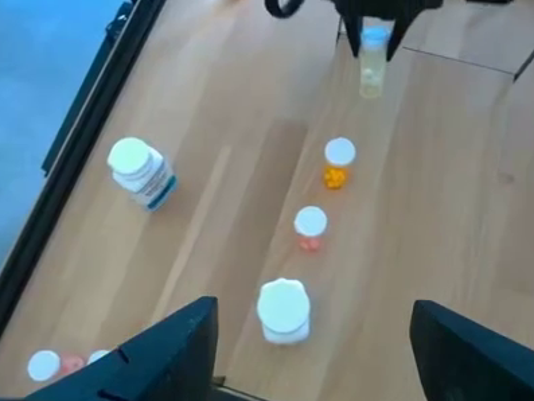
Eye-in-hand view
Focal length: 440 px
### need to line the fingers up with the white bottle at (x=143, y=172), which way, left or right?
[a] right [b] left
[b]

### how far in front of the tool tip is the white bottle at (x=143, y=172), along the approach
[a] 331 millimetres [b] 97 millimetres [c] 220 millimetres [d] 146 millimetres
[a]

